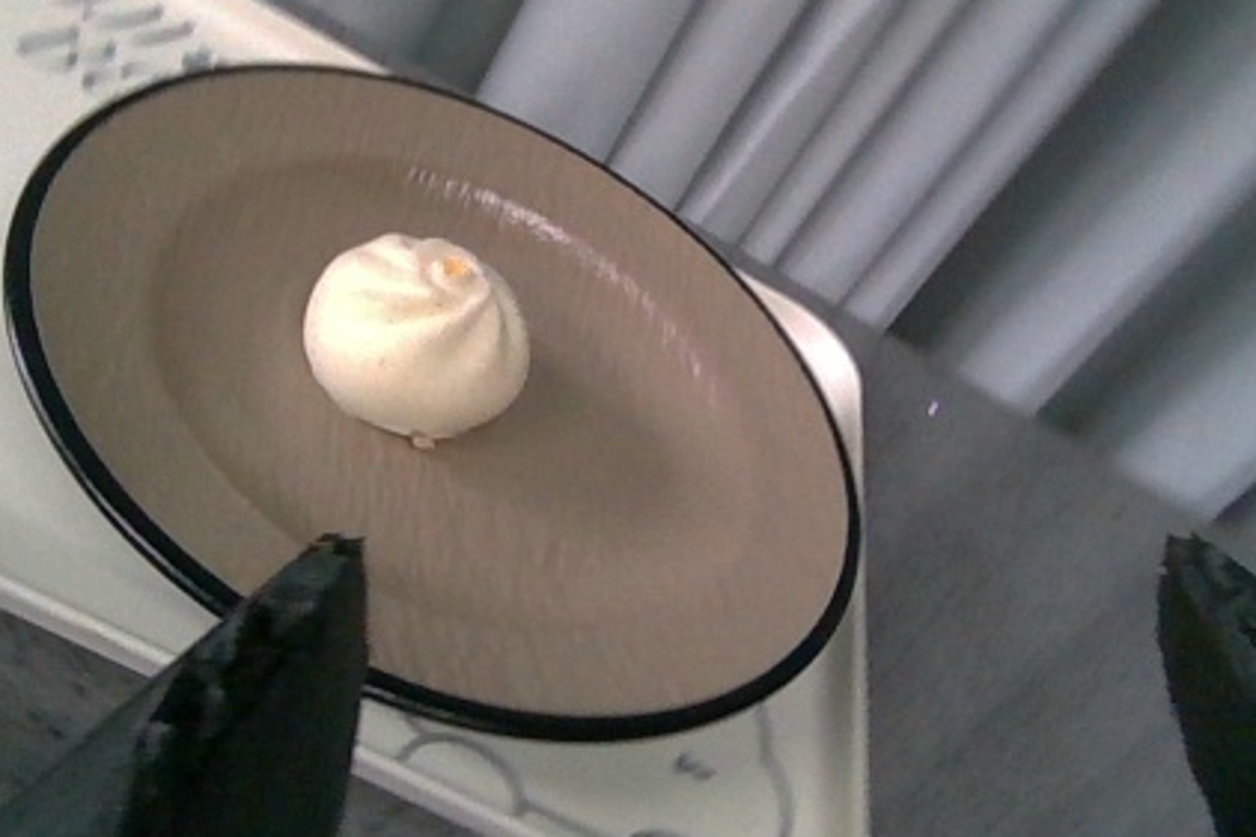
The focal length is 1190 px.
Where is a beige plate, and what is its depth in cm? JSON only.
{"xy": [623, 558], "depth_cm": 29.8}
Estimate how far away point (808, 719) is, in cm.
33.6
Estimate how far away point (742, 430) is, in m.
0.349
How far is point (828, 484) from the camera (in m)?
0.335
